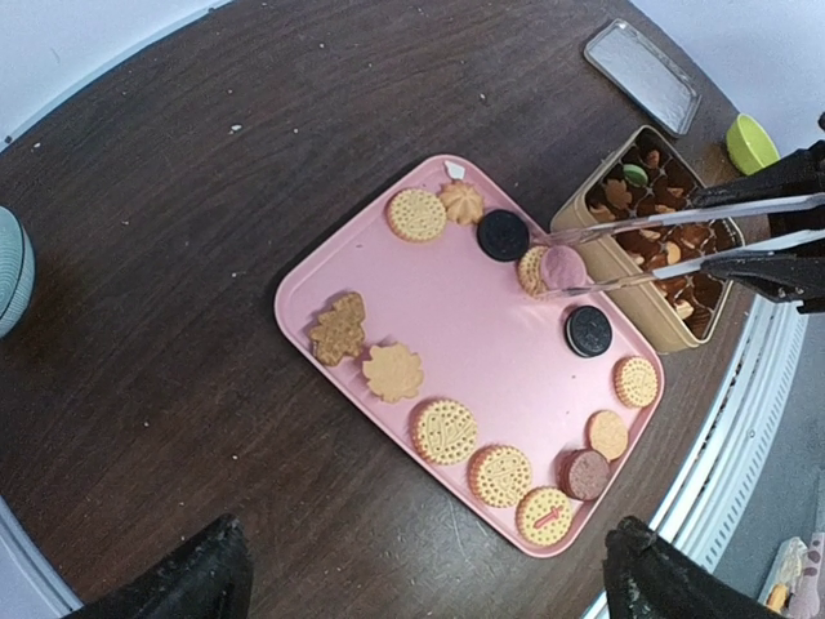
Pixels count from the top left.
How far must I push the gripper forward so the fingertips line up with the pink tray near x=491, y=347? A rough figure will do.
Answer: Approximately 24 cm
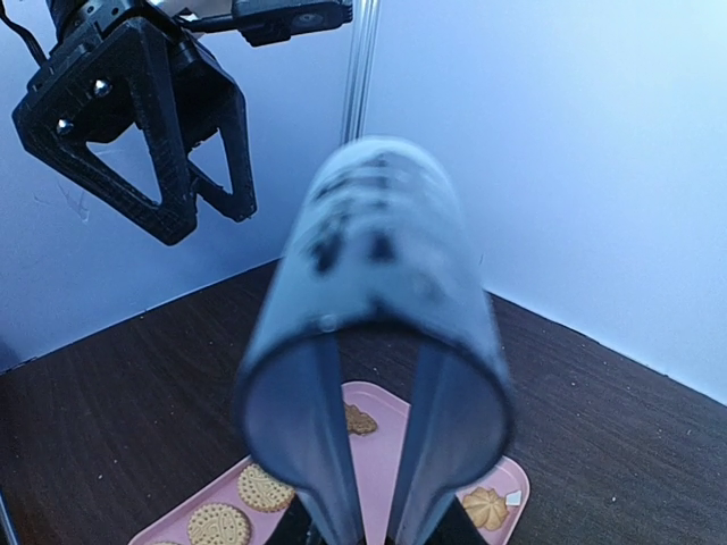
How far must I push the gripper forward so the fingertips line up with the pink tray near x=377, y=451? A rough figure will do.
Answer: Approximately 18 cm
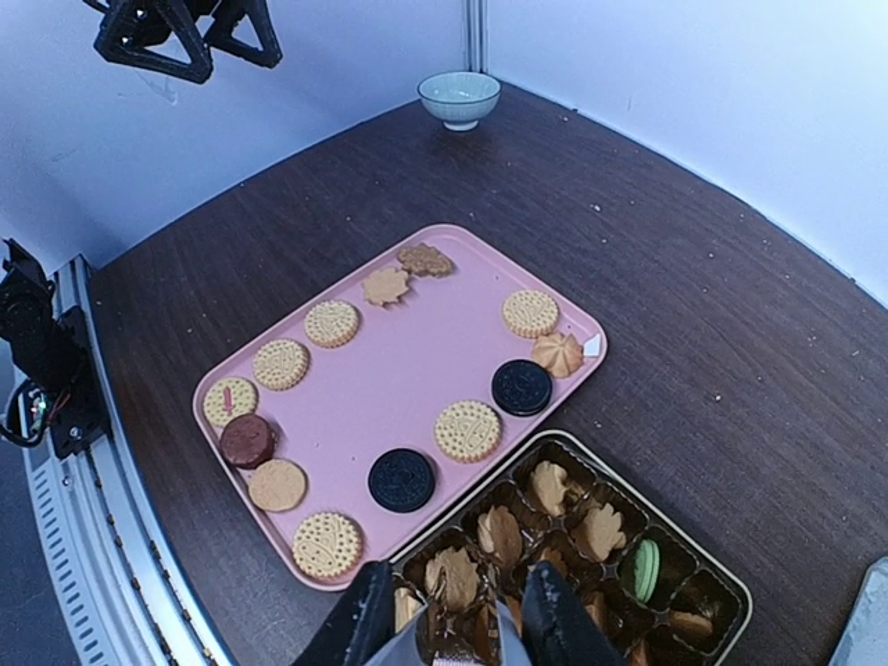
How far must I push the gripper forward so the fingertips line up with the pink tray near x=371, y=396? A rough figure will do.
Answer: Approximately 25 cm
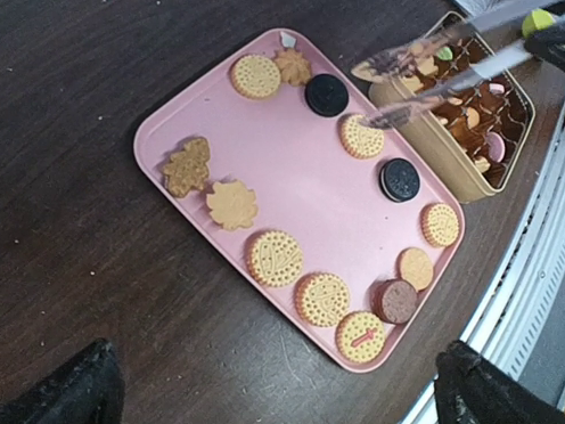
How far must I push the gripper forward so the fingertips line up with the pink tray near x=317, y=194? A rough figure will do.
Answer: Approximately 25 cm
